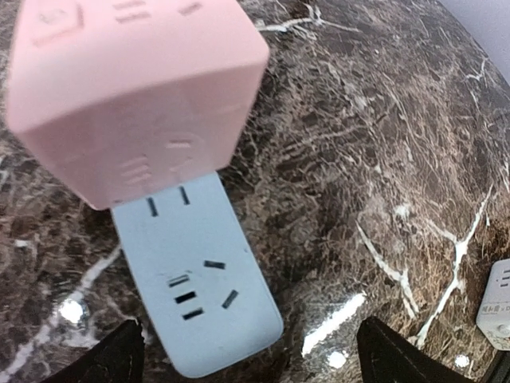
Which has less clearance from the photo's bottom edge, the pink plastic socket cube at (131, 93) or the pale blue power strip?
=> the pale blue power strip
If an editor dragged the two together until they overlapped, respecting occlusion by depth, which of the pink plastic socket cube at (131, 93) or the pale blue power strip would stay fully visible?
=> the pink plastic socket cube
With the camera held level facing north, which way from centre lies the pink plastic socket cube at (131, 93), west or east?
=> west
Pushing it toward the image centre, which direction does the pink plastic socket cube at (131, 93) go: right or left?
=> right
